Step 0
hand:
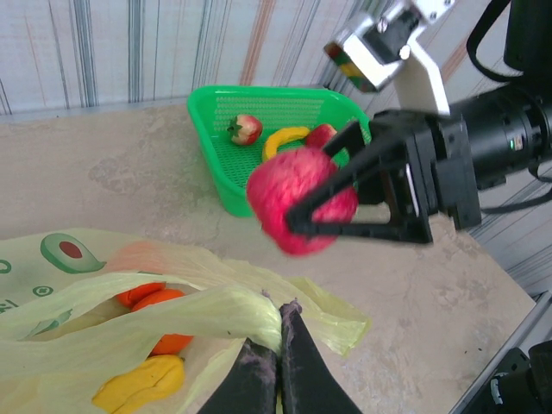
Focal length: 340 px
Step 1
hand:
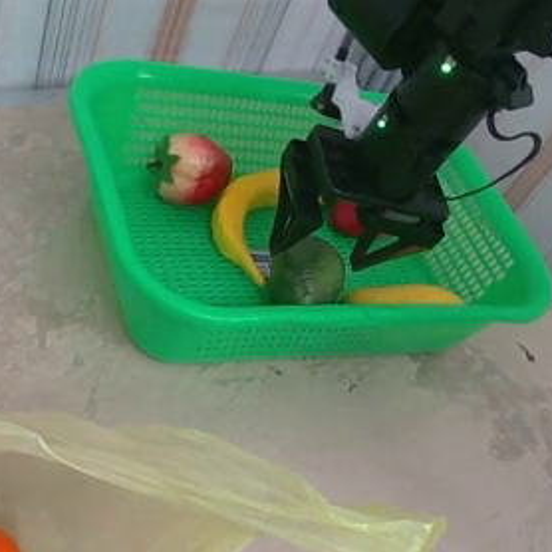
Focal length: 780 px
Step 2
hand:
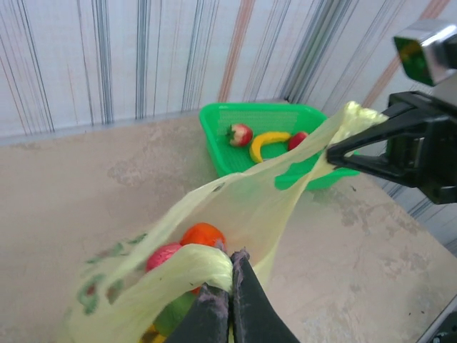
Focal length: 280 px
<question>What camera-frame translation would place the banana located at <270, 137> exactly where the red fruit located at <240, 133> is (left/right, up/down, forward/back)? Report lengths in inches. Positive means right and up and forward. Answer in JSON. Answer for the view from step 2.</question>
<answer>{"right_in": -3.3, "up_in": 0.1, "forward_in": -2.2}</answer>
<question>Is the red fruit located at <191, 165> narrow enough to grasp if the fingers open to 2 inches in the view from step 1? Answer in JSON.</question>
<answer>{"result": false}</answer>
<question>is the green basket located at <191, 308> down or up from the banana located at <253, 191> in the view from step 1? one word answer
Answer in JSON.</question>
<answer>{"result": "down"}</answer>
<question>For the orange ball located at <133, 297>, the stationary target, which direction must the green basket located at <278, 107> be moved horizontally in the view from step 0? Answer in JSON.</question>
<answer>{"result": "left"}</answer>
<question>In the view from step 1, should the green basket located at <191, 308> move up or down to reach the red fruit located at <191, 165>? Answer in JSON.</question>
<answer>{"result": "up"}</answer>
